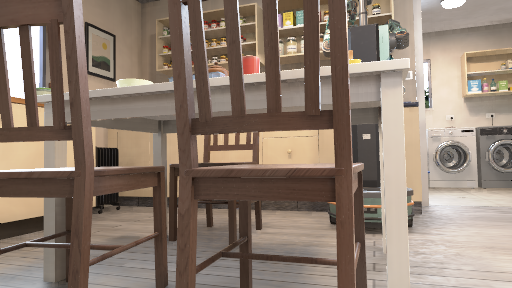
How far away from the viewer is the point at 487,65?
17.601ft

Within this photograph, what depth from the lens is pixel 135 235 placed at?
228.2 centimetres

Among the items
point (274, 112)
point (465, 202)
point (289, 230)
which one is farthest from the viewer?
point (465, 202)

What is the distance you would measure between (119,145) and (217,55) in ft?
4.794

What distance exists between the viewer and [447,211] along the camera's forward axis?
299.0 cm

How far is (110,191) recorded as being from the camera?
41.42 inches

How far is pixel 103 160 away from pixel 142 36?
6.094 ft

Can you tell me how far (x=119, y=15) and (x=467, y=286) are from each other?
409.7 cm

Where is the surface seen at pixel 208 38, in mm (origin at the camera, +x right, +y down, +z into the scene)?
(-545, -1211, 4075)

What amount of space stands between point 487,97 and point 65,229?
5.892 meters

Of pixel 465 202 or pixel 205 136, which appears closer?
pixel 205 136

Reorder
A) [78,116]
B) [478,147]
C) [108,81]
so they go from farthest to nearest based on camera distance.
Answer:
1. [478,147]
2. [108,81]
3. [78,116]

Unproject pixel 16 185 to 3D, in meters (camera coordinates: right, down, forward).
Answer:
(-0.672, 0.116, 0.996)

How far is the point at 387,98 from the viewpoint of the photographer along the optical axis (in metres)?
1.032

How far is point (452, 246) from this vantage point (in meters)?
1.847

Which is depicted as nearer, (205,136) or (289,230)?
(289,230)

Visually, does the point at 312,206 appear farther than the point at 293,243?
Yes

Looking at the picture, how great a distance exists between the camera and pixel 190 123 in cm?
85.0

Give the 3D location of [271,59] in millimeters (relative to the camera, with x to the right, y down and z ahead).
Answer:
(34, -183, 768)

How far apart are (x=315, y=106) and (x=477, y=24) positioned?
19.300 ft

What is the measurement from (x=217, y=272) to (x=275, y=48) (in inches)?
42.16

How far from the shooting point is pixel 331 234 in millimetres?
2193

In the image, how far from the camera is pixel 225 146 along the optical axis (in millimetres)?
2466
